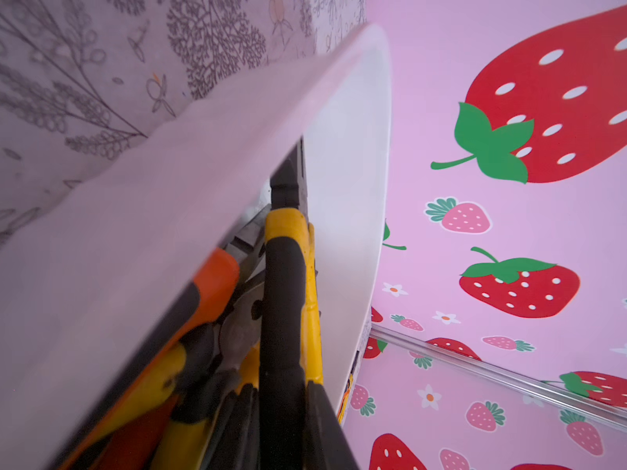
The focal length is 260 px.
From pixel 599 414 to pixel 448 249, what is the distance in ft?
2.11

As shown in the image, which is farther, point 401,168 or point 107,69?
point 401,168

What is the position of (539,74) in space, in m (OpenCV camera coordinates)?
(0.219, -0.147, 0.283)

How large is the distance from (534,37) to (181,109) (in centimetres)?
32.4

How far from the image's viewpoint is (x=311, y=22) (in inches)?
6.79

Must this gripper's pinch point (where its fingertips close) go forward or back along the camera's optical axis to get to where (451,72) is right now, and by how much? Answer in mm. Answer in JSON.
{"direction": "forward", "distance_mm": 205}

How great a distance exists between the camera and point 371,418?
0.74 metres

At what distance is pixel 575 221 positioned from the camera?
0.39m

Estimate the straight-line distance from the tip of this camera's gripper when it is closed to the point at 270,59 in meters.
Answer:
0.15

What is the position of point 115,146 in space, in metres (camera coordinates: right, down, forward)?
(-0.062, -0.026, 0.078)

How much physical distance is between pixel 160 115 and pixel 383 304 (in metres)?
0.72

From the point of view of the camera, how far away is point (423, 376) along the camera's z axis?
2.619 feet

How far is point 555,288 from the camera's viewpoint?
19.19 inches

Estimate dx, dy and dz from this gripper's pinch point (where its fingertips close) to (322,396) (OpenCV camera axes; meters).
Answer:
(0.010, -0.013, -0.023)

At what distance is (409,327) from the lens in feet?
2.58

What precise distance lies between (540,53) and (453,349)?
0.73 m

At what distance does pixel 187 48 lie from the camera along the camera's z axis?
0.10 m

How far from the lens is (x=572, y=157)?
330 millimetres

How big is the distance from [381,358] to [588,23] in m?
0.79

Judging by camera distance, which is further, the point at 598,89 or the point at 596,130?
the point at 596,130

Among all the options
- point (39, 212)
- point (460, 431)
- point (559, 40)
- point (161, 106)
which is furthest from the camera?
point (460, 431)

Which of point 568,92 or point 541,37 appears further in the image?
point 568,92

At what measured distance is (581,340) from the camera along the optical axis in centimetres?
56.9

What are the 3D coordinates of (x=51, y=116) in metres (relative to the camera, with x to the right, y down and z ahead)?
(-0.068, -0.029, 0.063)

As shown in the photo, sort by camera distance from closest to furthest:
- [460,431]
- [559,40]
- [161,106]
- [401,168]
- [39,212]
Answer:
1. [39,212]
2. [161,106]
3. [559,40]
4. [401,168]
5. [460,431]

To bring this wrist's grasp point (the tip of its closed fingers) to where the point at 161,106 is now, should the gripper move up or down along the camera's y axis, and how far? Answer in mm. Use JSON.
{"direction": "up", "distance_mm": 96}

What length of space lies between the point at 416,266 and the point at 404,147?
0.28 m
